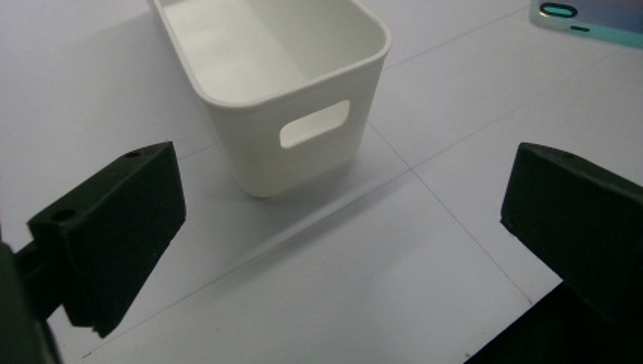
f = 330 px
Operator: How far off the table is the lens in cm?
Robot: 19.4 centimeters
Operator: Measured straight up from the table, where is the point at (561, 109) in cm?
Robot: 0.0 centimeters
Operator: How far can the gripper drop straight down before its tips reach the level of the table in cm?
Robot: 10.4 centimeters
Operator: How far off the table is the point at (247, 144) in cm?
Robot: 6.5 centimeters
